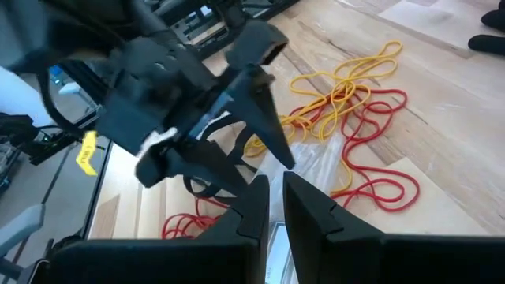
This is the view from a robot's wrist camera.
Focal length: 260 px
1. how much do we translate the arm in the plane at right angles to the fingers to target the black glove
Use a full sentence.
For a straight-on approach to the black glove, shift the end effector 230 millimeters to the right and 58 millimeters up.
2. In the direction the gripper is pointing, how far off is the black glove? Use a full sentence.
The gripper's remaining advance to be level with the black glove is 183 millimeters.
